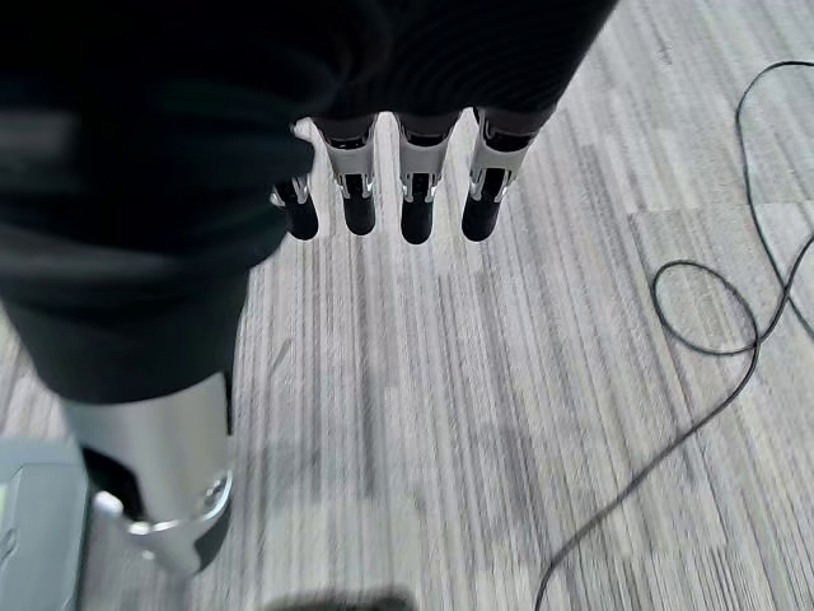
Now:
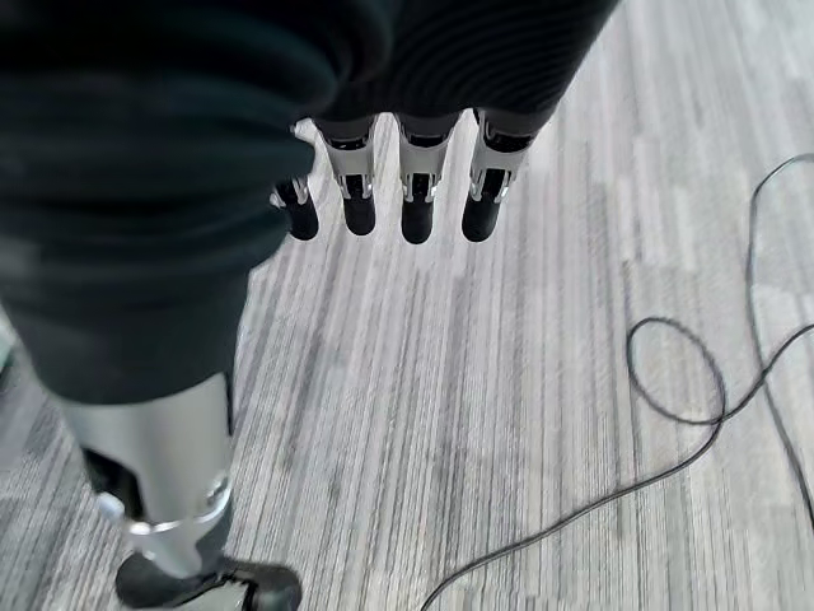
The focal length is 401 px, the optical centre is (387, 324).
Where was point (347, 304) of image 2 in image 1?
[382, 327]
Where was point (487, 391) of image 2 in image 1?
[535, 375]
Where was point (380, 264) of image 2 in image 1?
[403, 279]
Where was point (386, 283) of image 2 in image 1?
[412, 297]
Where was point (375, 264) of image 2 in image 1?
[399, 280]
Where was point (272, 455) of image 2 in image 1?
[355, 486]
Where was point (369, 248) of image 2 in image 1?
[389, 267]
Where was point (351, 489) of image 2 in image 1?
[435, 499]
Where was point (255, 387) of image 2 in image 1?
[321, 428]
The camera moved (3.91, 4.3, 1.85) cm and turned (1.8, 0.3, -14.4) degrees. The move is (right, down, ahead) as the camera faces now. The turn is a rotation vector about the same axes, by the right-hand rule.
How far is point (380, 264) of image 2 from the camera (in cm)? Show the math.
In image 1: (403, 279)
Lens distortion: small
Without the rotation = (403, 279) rotated by (-1.8, -0.3, 14.4) degrees = (410, 297)
Shift in y = 297 − 264 = 33 px
Pixels from centre = 297 − 324 = -27 px
Depth = (focal length × move down − pixels from centre × move ahead) / shift = (401 × 4.3 − (-27) × 1.85) / 33 = (1724.3 − (-49.95)) / 33 = 1774.25 / 33 = 53.8 cm
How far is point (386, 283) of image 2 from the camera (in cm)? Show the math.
In image 1: (412, 297)
Lens distortion: small
Without the rotation = (412, 297) rotated by (-1.8, -0.3, 14.4) degrees = (414, 316)
Shift in y = 316 − 283 = 33 px
Pixels from centre = 316 − 324 = -8 px
Depth = (focal length × move down − pixels from centre × move ahead) / shift = (401 × 4.3 − (-8) × 1.85) / 33 = (1724.3 − (-14.8)) / 33 = 1739.1 / 33 = 52.7 cm
